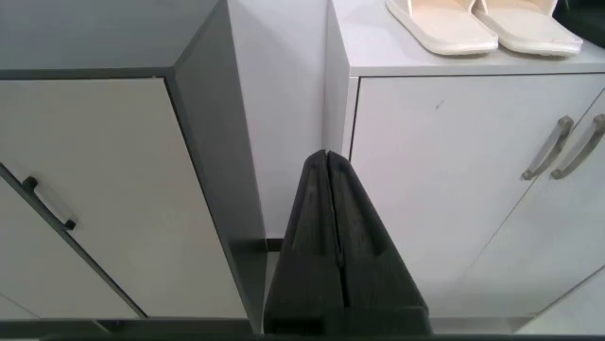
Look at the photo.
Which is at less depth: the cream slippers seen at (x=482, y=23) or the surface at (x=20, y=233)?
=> the cream slippers seen at (x=482, y=23)
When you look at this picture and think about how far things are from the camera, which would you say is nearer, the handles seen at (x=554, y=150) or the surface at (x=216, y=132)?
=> the handles seen at (x=554, y=150)
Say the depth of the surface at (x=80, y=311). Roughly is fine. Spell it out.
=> five hundred sixty-four millimetres
